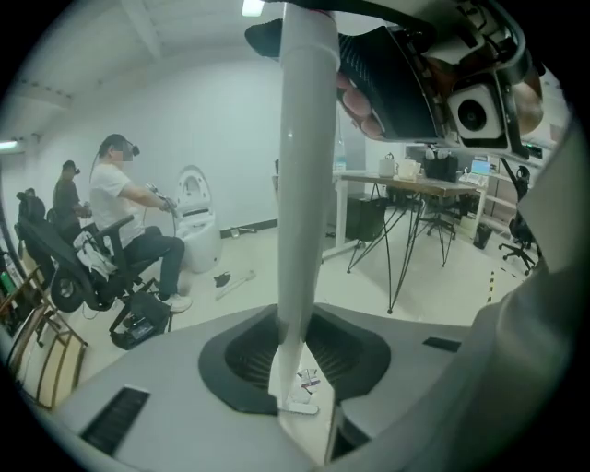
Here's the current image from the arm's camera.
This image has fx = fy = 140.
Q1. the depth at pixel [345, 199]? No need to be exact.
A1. The depth is 1.08 m.

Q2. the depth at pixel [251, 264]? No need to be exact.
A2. The depth is 1.29 m.

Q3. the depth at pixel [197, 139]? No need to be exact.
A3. The depth is 1.29 m.

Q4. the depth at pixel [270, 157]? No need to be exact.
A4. The depth is 1.69 m.

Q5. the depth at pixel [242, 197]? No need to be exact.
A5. The depth is 1.77 m.

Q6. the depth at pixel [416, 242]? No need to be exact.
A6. The depth is 1.32 m.

